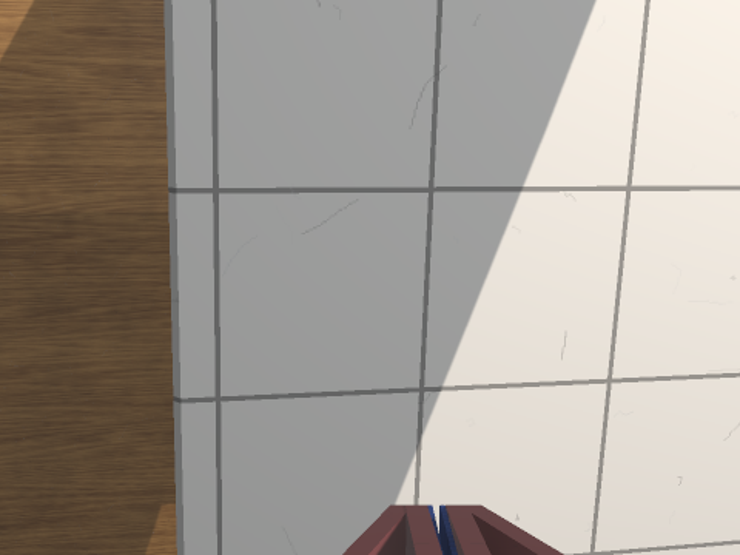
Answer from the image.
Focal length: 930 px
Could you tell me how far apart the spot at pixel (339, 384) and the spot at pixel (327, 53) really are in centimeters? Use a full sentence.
The actual distance between the spot at pixel (339, 384) and the spot at pixel (327, 53) is close to 9.0 centimeters.
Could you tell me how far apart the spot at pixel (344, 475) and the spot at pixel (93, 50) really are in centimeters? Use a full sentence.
The actual distance between the spot at pixel (344, 475) and the spot at pixel (93, 50) is close to 84.5 centimeters.
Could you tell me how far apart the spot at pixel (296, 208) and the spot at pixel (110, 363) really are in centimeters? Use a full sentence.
The actual distance between the spot at pixel (296, 208) and the spot at pixel (110, 363) is close to 90.1 centimeters.
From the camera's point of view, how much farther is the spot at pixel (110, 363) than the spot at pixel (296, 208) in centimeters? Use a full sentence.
Relative to the camera, the spot at pixel (110, 363) is deeper than the spot at pixel (296, 208) by 84.6 centimeters.
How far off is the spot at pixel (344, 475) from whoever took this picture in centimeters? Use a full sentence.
Looking through the camera, the spot at pixel (344, 475) is about 26.7 centimeters away.
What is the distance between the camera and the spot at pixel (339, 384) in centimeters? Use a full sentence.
The distance from the camera to the spot at pixel (339, 384) is 26.0 centimeters.
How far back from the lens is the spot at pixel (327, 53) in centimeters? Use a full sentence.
Along the camera's viewing axis, the spot at pixel (327, 53) is 23.6 centimeters out.
